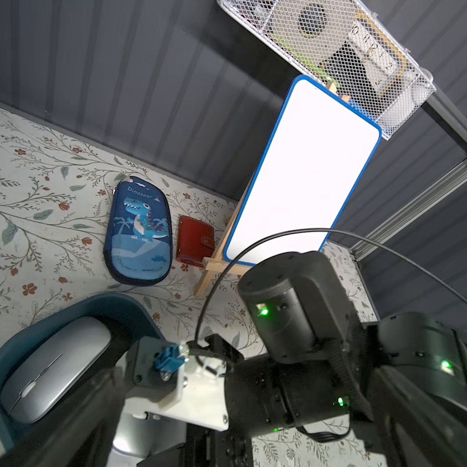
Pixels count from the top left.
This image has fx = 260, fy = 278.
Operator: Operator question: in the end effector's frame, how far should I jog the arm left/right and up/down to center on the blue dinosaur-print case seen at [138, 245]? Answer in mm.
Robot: left 177 millimeters, then down 130 millimeters
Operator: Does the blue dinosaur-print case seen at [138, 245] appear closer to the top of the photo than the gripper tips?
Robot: yes
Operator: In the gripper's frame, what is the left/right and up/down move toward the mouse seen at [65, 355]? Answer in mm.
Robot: left 198 millimeters, then down 158 millimeters
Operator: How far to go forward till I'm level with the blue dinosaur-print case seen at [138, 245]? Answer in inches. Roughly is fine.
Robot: ~13 inches
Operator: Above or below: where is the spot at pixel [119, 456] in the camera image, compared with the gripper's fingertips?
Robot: below
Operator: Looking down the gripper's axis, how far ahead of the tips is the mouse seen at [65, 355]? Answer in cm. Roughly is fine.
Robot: ~14 centimeters
